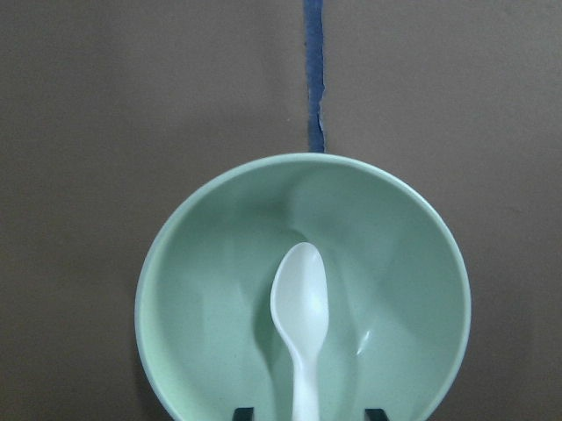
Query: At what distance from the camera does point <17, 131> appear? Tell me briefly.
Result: Approximately 20.3 centimeters.
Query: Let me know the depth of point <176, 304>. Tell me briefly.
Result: Point <176, 304> sits about 18.5 centimeters away.
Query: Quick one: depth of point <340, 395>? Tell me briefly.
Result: It's roughly 20.5 centimeters from the lens.
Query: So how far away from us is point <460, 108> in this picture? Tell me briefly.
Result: Around 21.3 centimeters.
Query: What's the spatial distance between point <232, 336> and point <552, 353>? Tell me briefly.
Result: Estimated: 18.2 centimeters.
